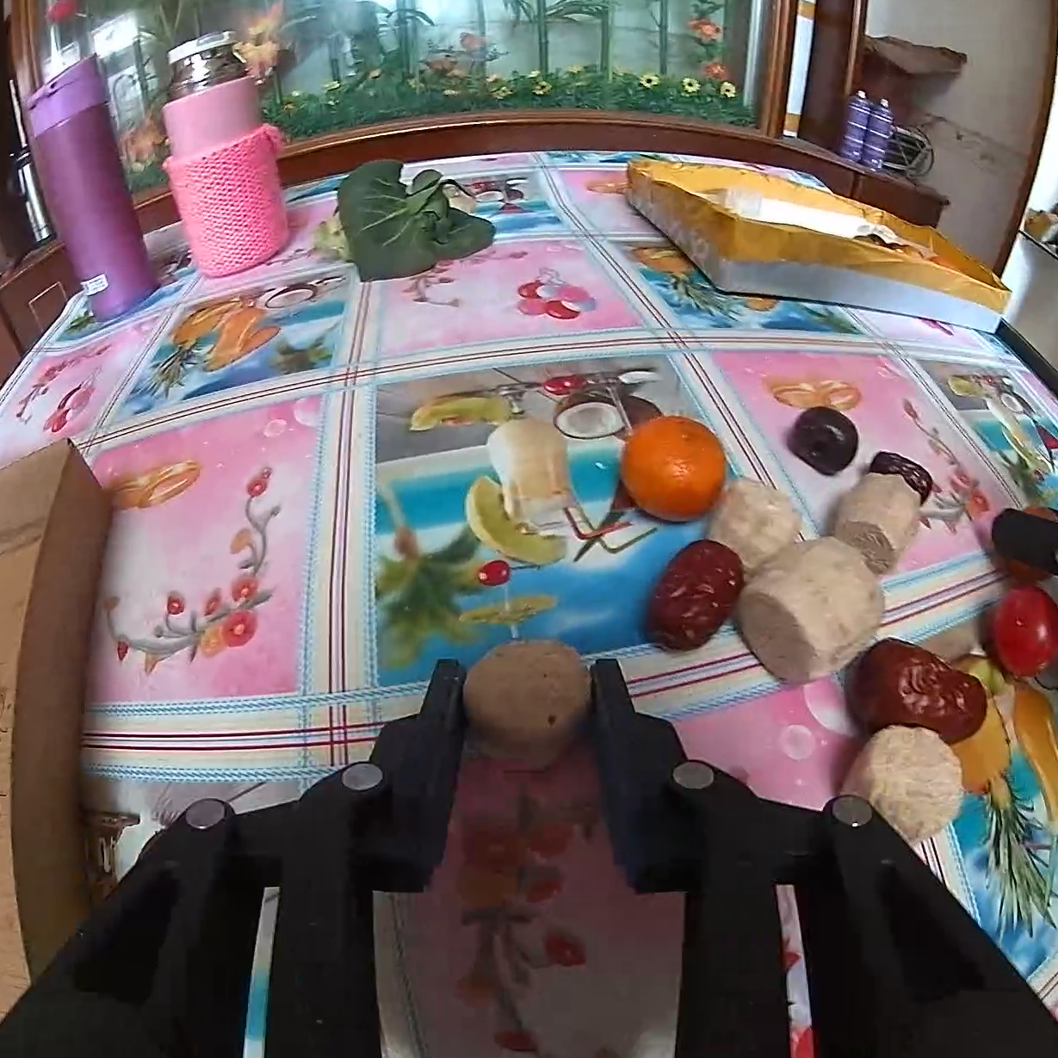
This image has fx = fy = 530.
Question: Does the width of the beige round chunk @ (x=529, y=704) exceed 5.3cm?
Answer: No.

Question: Where along the depth axis is the pink knitted sleeve @ (x=225, y=176), counting from the camera, in centimetres? Round it.
Answer: Roughly 25cm.

